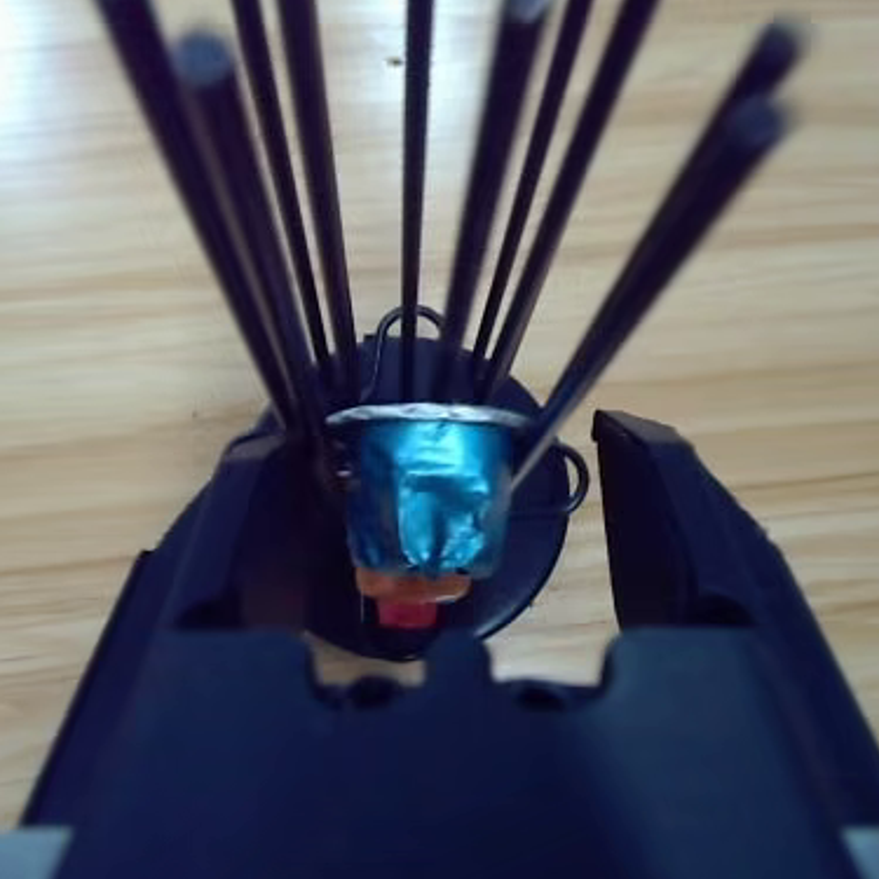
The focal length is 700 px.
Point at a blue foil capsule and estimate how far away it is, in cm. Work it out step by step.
Pixel: (432, 465)
Edges: (419, 575), (427, 404)
Span in pixels = √((427 - 419)² + (575 - 404)²) = 171 px
Actual span ≈ 2.7 cm
Distance = focal length × actual span / span in pixels = 700 × 2.7 / 171 = 11.1 cm
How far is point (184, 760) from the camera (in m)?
0.057
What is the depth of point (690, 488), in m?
0.097
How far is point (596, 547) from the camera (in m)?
0.239
